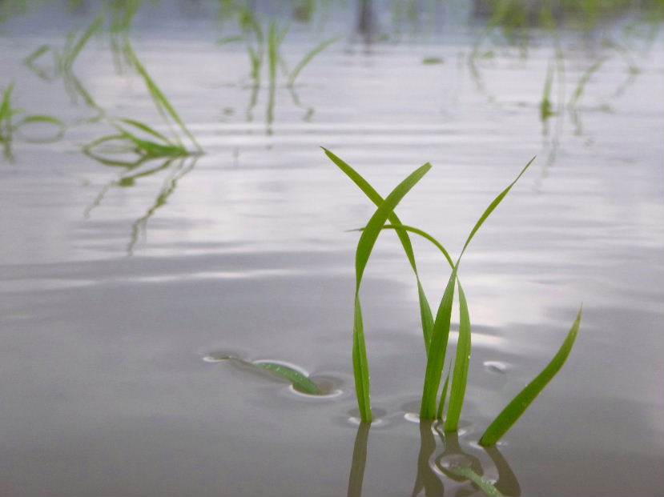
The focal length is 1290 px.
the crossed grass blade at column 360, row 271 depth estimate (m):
0.50
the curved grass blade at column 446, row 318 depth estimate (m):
0.50
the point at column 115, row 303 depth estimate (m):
0.66
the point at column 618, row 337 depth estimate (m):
0.62
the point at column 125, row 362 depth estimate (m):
0.58
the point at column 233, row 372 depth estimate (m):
0.58
